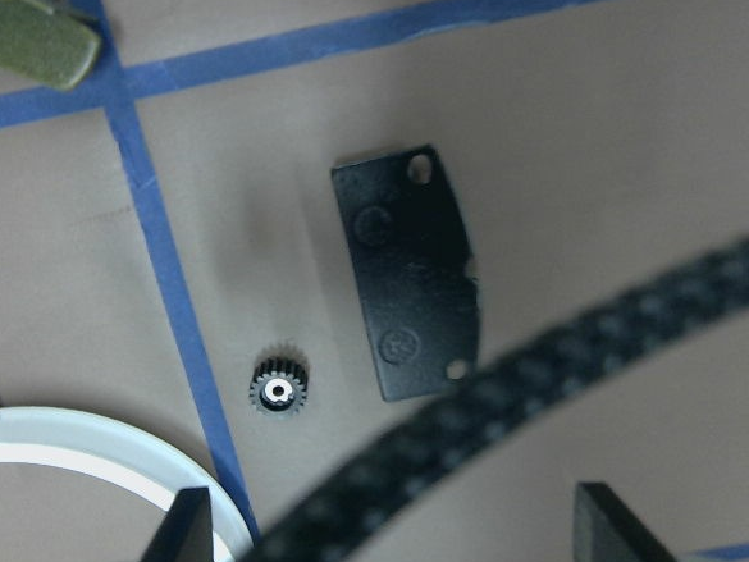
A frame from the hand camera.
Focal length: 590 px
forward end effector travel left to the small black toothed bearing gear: 6.3 centimeters
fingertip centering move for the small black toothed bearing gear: left 3.7 centimeters, up 1.0 centimeters
